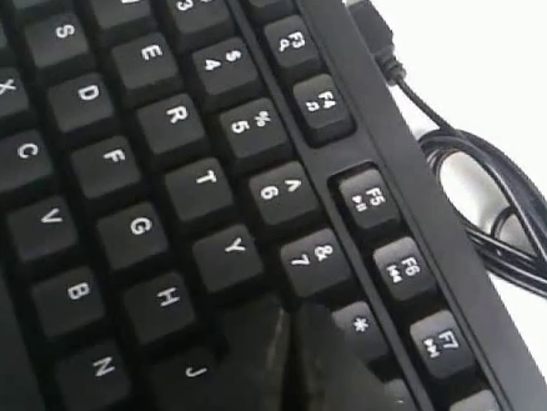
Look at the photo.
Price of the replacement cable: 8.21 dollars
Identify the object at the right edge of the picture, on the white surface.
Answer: It is a bundled black cable.
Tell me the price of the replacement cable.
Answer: The replacement cable costs 8.21 dollars.
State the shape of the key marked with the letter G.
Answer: It is roughly square with rounded corners.
Quick check: how far is the point at column 344, row 302 from the point at column 146, row 111? (in centimeters) Leave out the unit.
Answer: 6.9
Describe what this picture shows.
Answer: A black computer keyboard with white lettering lies at an angle on a white surface, with a looped black cable beside it and a dark blurry shape at the bottom edge.
Looking at this photo, what's the depth of the keyboard at column 110, row 160? (in centimeters) Leave out the unit.
Answer: 15.3
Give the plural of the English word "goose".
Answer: Geese
The point at column 146, row 111 is how far from the camera? (in centimeters) Leave out the unit.
Answer: 15.7
